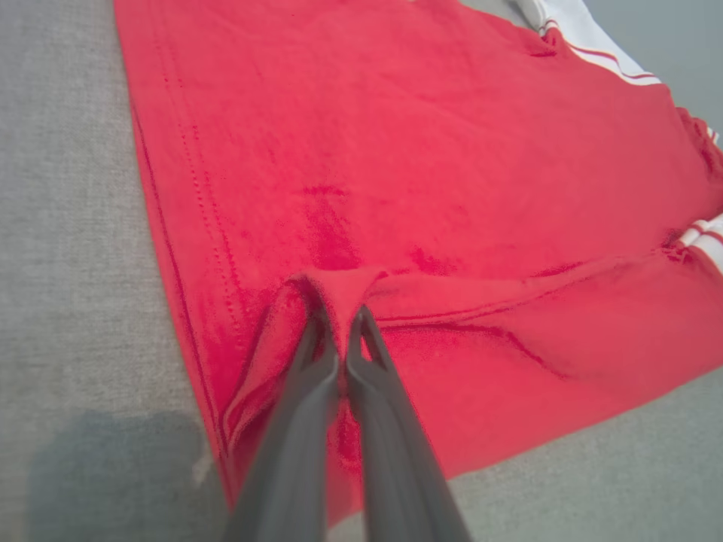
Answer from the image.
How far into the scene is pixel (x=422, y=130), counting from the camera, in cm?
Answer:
Approximately 18.0 centimetres.
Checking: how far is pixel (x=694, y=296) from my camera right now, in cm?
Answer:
About 22.5 centimetres from the camera.
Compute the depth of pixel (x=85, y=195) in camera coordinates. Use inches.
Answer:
Maybe 4.5 inches.
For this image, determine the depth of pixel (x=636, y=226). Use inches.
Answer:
I'd estimate 9.0 inches.
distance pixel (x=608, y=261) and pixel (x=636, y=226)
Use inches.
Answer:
Around 2.1 inches, point to point.
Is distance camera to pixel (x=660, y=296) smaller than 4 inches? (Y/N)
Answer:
N.
